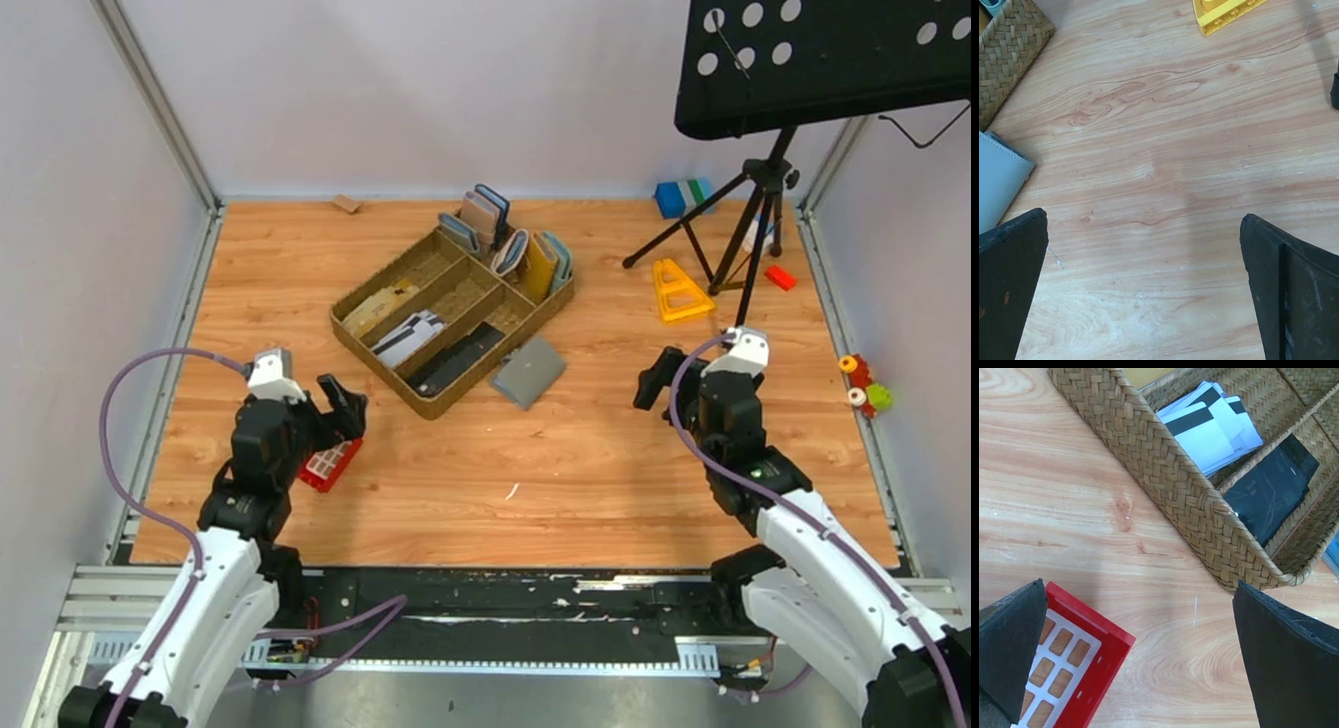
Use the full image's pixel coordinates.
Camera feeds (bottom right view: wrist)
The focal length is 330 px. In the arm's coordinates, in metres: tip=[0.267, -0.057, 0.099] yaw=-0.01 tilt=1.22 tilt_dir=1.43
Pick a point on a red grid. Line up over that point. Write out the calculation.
Red grid: pixel (1084, 656)
Going straight down, the gripper lands at: (1093, 611)
Gap right in the image ≈ -0.006 m
Gap up in the image ≈ -0.031 m
Image right, in the arm's axes = (cos(yaw), sin(yaw)) = (cos(-0.01), sin(-0.01)) = (1.000, -0.010)
Image up, in the arm's axes = (-sin(yaw), cos(yaw)) = (0.010, 1.000)
Move = gap right · image right + gap up · image up = -0.006 · (1.000, -0.010) + (-0.031) · (0.010, 1.000) = (-0.006, -0.031) m
New position = tip + move = (0.267, -0.057) + (-0.006, -0.031) = (0.261, -0.088) m
Length of the move = √((-0.006)² + (-0.031)²) = 0.032 m
Lined up before moving (within 0.02 m)? 0.032 ≥ 0.02, so no
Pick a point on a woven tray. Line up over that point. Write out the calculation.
Woven tray: pixel (1172, 473)
Going straight down, the gripper lands at: (1093, 611)
Gap right in the image ≈ 0.039 m
Gap up in the image ≈ 0.093 m
Image right, in the arm's axes = (cos(yaw), sin(yaw)) = (cos(-0.01), sin(-0.01)) = (1.000, -0.010)
Image up, in the arm's axes = (-sin(yaw), cos(yaw)) = (0.010, 1.000)
Move = gap right · image right + gap up · image up = 0.039 · (1.000, -0.010) + 0.093 · (0.010, 1.000) = (0.040, 0.093) m
New position = tip + move = (0.267, -0.057) + (0.040, 0.093) = (0.307, 0.036) m
Length of the move = √(0.040² + 0.093²) = 0.101 m
Lined up before moving (within 0.02 m)? 0.101 ≥ 0.02, so no
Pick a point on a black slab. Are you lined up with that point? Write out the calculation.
Black slab: pixel (1269, 489)
Going straight down, the gripper lands at: (1093, 611)
Gap right in the image ≈ 0.157 m
Gap up in the image ≈ 0.122 m
Image right, in the arm's axes = (cos(yaw), sin(yaw)) = (cos(-0.01), sin(-0.01)) = (1.000, -0.010)
Image up, in the arm's axes = (-sin(yaw), cos(yaw)) = (0.010, 1.000)
Move = gap right · image right + gap up · image up = 0.157 · (1.000, -0.010) + 0.122 · (0.010, 1.000) = (0.158, 0.120) m
New position = tip + move = (0.267, -0.057) + (0.158, 0.120) = (0.425, 0.063) m
Length of the move = √(0.158² + 0.120²) = 0.198 m
Lined up (within 0.02 m)? 0.198 ≥ 0.02, so no
